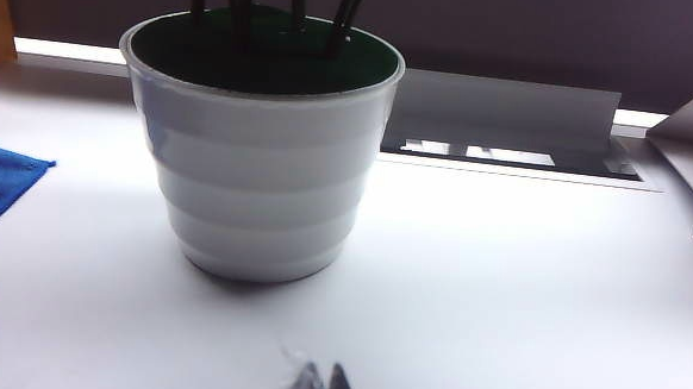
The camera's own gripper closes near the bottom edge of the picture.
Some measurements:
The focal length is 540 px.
- What direction, left or right, puts the gripper in line with the blue cloth at <6, 180>?
- left
- Would the gripper still be short of the blue cloth at <6, 180> after advancing 500 mm in the direction it points?
- no
